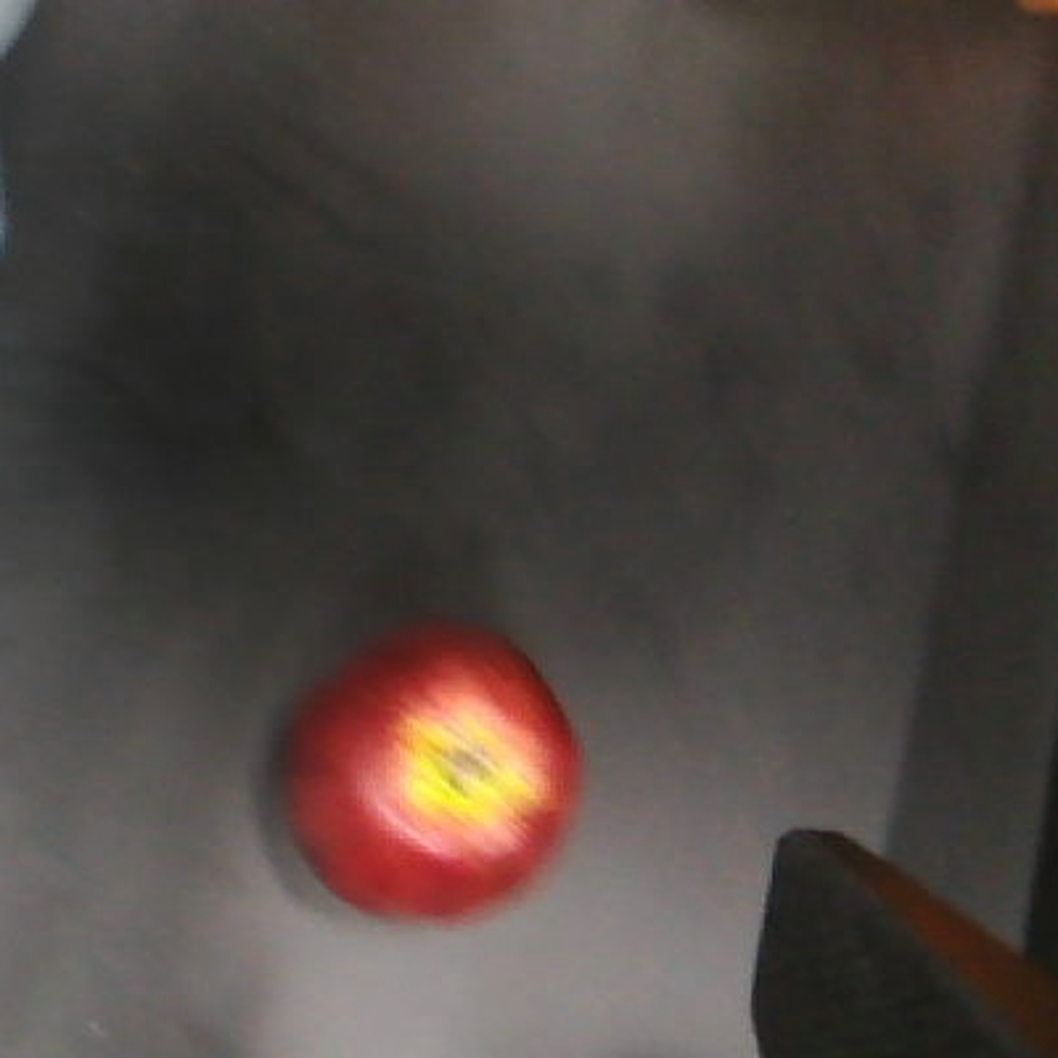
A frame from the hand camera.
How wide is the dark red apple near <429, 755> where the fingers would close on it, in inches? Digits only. 2.9
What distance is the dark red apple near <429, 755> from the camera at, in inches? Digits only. 12.1
